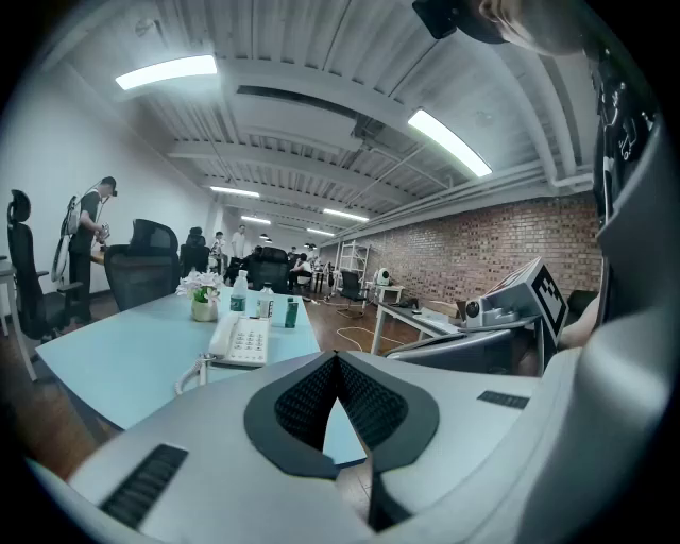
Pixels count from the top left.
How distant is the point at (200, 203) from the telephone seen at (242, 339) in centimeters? 491
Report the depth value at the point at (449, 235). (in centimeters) 285
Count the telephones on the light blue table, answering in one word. One
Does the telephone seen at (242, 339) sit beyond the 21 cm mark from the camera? Yes.
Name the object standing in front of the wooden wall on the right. The wall on the right is brick, not wooden, and a white box with a black-and-white marker is in front of it.
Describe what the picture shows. A fisheye view of an open office with a brick wall, several people and black chairs, and a light blue table holding a corded telephone, flowers and bottles, with a gripper in the foreground.
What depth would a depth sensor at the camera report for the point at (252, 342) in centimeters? 42
